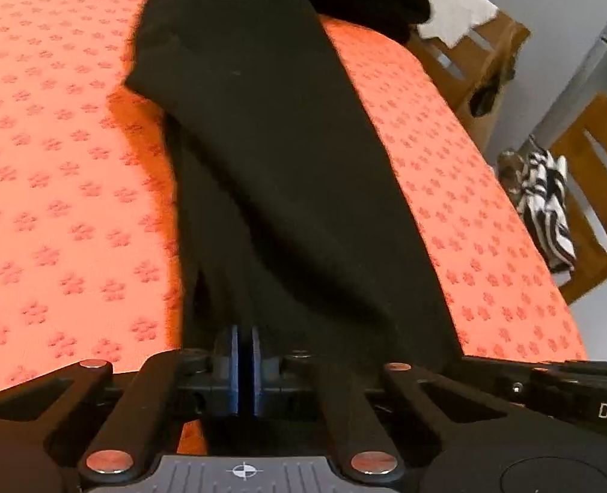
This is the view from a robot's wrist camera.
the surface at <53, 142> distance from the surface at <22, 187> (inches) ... 1.5
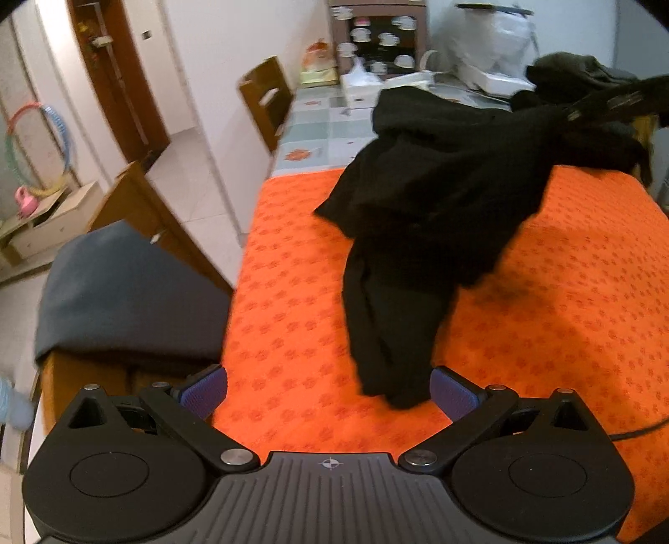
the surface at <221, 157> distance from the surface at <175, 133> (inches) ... 103.5
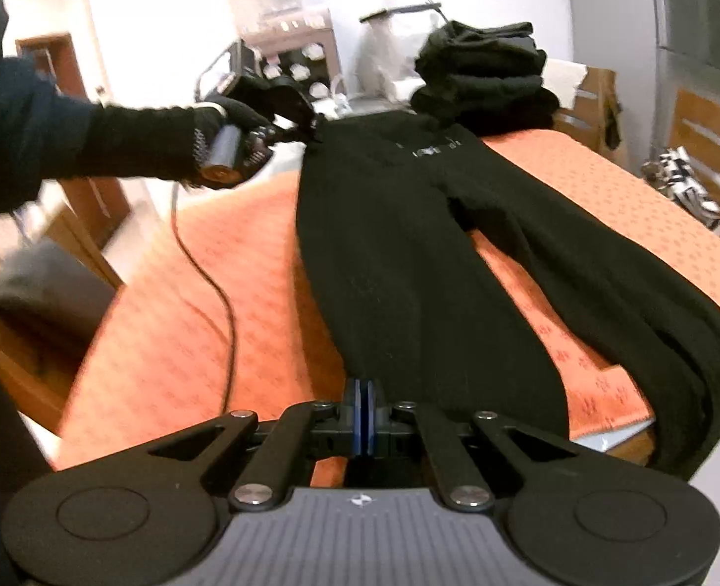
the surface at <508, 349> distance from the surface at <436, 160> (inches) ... 13.8
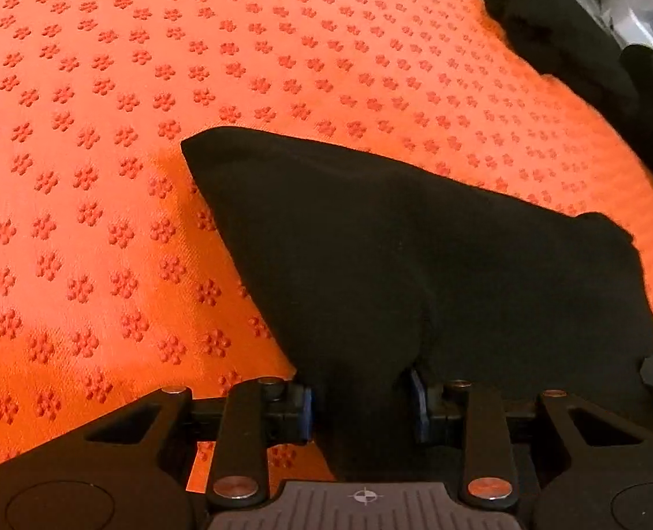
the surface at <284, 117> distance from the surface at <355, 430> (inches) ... 6.6
